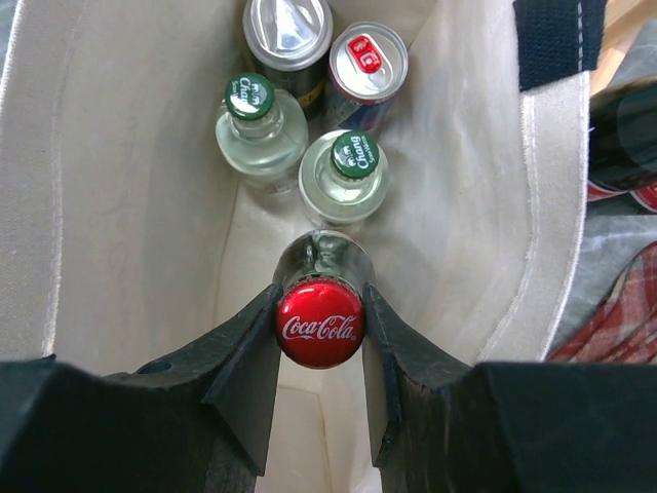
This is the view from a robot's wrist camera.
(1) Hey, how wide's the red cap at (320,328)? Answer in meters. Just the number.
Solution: 0.026
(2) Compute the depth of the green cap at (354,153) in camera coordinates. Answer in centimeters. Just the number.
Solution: 22.3
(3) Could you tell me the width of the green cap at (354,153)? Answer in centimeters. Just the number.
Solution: 2.7
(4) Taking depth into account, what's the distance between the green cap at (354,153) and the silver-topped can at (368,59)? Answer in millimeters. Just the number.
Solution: 80
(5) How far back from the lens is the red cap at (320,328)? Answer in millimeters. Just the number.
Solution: 121
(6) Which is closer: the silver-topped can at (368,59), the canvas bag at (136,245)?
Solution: canvas bag
